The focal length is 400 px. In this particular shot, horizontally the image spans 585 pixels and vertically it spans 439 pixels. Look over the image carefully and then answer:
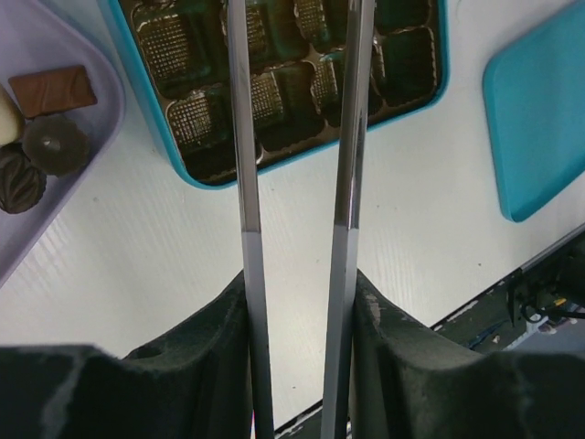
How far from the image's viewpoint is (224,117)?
0.730 feet

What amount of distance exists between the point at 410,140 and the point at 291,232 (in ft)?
0.424

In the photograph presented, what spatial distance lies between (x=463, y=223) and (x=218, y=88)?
29.3cm

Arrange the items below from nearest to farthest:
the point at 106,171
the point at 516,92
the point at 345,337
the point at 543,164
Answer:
1. the point at 345,337
2. the point at 106,171
3. the point at 516,92
4. the point at 543,164

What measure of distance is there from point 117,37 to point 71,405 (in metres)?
0.192

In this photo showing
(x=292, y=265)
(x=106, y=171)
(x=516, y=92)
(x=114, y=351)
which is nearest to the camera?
(x=106, y=171)

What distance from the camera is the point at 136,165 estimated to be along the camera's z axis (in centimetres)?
24.2

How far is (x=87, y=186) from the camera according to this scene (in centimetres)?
23.3

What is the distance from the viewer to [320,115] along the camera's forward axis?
23.5cm

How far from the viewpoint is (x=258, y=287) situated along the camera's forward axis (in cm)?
10.6

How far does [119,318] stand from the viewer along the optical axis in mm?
269

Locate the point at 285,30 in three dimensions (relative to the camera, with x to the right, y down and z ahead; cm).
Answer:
(-0.4, -10.4, 21.8)

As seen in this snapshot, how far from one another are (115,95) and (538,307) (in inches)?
21.08

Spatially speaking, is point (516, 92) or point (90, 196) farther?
point (516, 92)

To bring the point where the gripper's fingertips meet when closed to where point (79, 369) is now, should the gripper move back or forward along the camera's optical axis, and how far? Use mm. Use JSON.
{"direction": "back", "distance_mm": 115}

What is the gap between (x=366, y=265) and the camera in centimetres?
35.6

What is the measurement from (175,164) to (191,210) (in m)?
0.074

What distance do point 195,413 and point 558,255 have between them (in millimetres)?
562

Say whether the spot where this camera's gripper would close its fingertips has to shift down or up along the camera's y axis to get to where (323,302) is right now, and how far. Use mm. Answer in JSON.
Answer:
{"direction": "down", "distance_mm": 54}

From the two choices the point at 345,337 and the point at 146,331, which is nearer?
the point at 345,337

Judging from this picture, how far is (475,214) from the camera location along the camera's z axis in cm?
40.1

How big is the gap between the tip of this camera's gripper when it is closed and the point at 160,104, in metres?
0.104

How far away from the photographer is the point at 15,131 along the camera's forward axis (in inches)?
7.74

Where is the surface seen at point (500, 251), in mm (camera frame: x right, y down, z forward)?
(239, 37, 443)

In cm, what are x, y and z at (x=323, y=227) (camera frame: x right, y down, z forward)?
(2.5, 0.6, 32.0)

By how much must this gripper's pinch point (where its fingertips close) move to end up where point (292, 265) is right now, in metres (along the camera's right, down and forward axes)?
(-0.003, 0.018, 0.170)

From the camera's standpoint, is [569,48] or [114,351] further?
[569,48]
